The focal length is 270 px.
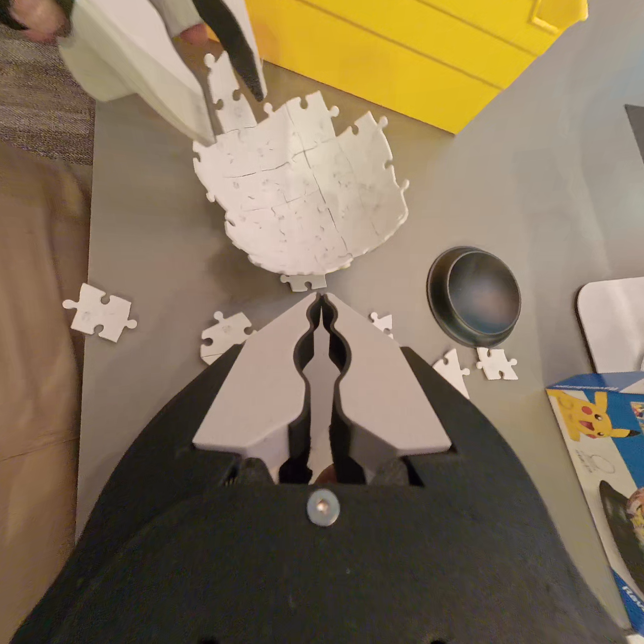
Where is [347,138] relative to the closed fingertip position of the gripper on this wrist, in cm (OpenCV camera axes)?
(1.7, -10.9, 3.0)

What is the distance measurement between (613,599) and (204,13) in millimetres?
467

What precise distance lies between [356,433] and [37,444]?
19.6 cm

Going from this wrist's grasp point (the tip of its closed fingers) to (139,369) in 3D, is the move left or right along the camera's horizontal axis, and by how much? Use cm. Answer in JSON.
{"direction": "left", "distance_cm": 11.1}

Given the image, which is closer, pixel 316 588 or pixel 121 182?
pixel 316 588

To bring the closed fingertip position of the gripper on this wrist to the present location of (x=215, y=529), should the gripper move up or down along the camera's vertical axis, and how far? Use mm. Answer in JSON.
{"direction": "down", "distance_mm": 50}

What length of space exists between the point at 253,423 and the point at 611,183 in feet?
1.495

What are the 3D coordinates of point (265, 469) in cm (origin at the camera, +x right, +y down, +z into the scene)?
(-1.2, 3.2, 5.9)

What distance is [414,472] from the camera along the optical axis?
0.059 metres

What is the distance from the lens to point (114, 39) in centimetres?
9.7

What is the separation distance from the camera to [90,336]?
0.161 meters

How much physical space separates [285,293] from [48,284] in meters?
0.147

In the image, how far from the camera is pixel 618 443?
189mm

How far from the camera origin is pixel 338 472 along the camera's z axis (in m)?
0.178

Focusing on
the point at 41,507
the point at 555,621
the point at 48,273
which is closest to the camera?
the point at 555,621

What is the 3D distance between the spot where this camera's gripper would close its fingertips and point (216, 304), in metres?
0.077

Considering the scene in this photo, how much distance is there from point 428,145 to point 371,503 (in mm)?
297

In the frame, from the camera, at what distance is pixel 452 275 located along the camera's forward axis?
0.709 ft

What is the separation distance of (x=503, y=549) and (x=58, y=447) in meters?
0.218

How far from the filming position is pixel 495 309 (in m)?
0.218

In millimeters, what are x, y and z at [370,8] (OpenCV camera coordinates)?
(33, -210, 181)

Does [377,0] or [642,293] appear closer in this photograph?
[377,0]

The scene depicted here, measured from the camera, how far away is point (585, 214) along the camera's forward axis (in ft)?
0.933

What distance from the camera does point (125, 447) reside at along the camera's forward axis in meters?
0.155

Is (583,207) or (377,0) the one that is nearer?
(377,0)

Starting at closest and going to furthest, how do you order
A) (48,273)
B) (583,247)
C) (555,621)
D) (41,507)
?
(555,621) < (41,507) < (48,273) < (583,247)

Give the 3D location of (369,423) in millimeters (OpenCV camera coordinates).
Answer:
(12, 26, 69)
